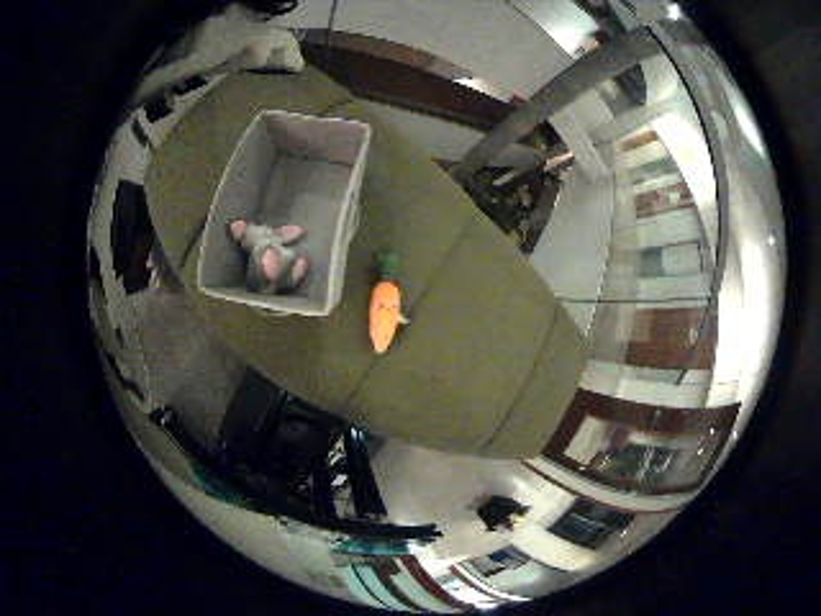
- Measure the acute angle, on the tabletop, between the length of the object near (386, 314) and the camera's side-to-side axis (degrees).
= 90
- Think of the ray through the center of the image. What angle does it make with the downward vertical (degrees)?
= 19
